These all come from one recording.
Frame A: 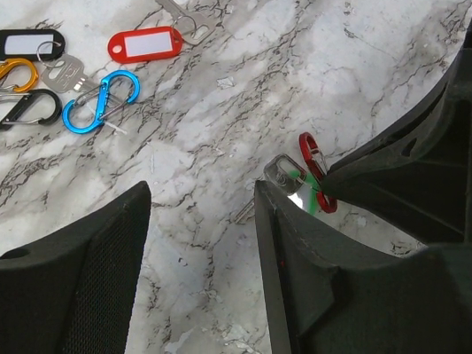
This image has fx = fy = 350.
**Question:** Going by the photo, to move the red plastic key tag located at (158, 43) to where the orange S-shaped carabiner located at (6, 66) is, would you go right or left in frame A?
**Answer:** Left.

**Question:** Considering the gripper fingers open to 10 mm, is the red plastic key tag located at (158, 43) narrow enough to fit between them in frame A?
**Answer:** No.

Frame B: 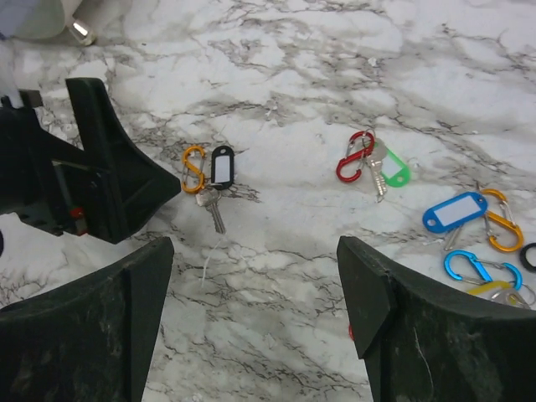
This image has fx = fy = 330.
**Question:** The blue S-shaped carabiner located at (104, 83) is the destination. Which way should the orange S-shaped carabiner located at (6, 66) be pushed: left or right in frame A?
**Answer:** Right.

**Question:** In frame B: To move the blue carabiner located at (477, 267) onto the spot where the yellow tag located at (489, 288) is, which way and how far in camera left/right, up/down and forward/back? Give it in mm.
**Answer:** 3 mm right, 13 mm down, 10 mm back.

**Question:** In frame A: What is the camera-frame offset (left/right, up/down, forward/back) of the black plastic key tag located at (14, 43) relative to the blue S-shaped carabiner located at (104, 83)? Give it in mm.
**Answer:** 60 mm left, 27 mm up, 6 mm forward.

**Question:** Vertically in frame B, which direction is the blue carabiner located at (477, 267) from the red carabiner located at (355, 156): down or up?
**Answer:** Down.

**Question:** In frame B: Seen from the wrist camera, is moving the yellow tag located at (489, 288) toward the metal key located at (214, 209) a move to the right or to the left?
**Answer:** Left.

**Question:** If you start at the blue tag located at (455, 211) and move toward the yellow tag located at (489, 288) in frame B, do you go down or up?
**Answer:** Down.

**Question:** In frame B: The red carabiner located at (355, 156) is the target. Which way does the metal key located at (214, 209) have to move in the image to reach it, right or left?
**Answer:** Right.

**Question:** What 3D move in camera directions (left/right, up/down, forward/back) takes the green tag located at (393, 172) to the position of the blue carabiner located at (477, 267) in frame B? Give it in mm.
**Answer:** 45 mm right, 73 mm down, 44 mm back.

